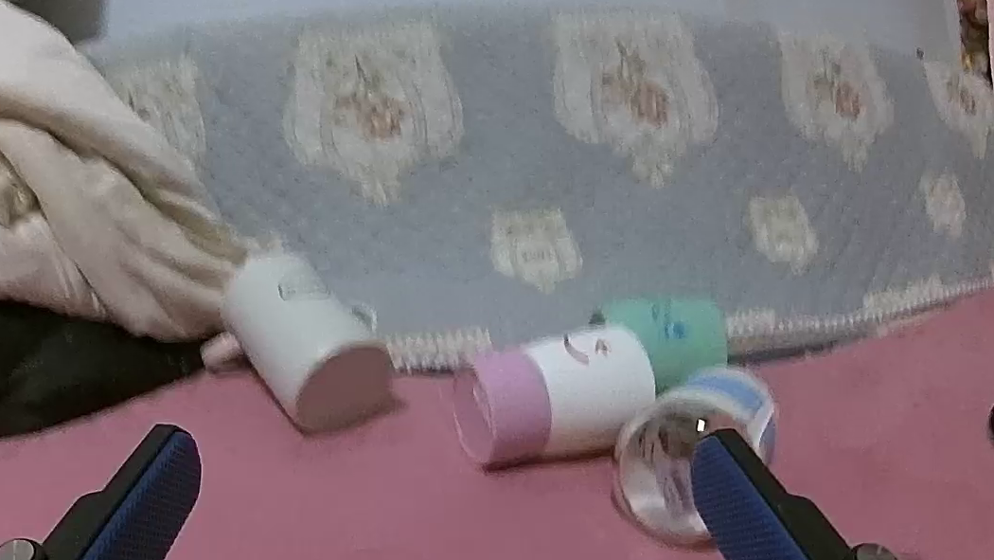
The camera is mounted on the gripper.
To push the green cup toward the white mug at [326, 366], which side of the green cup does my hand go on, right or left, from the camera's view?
right
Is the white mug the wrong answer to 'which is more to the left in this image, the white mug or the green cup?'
no
